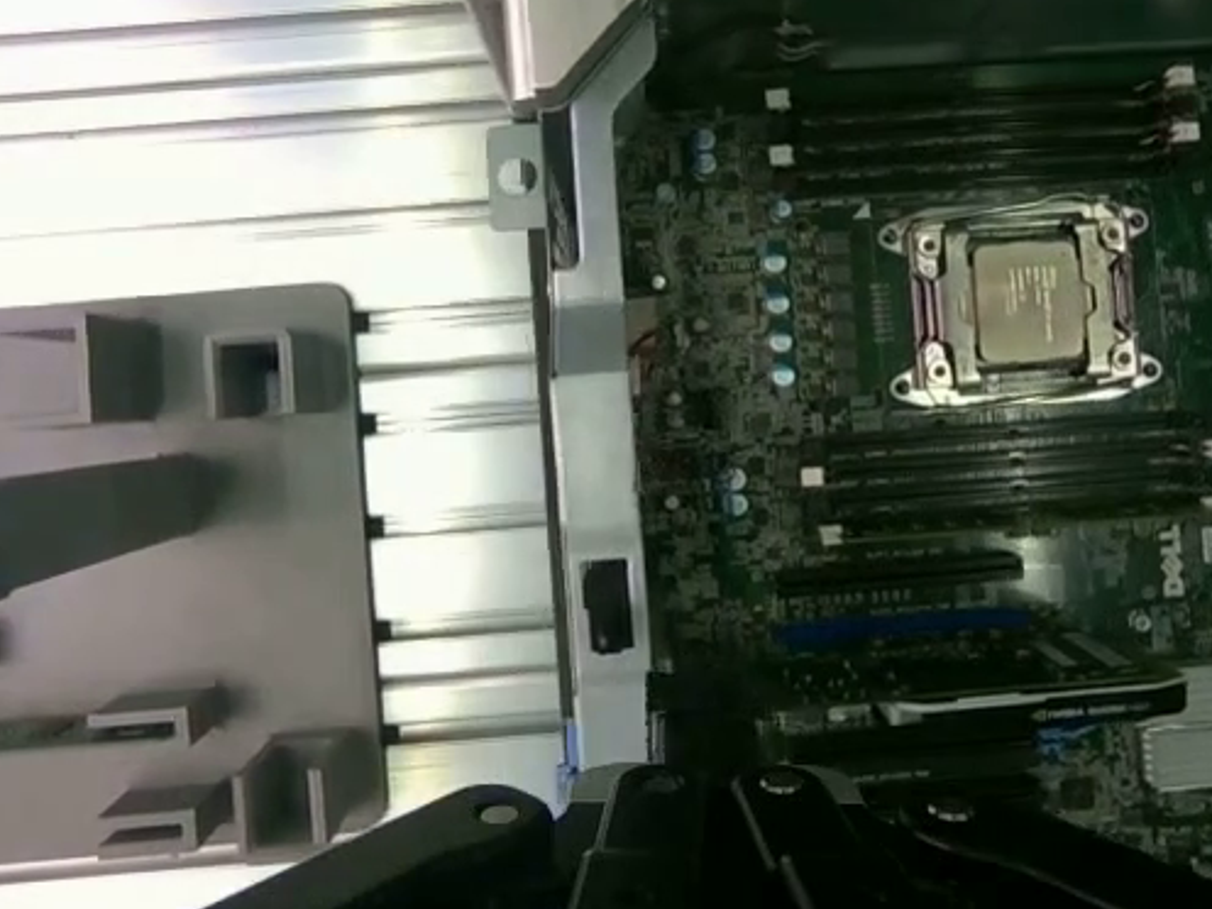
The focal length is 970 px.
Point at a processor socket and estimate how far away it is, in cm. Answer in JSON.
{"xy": [1022, 287], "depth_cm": 35.3}
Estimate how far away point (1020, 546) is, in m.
0.356
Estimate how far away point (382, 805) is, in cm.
36.3
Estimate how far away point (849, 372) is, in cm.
35.2
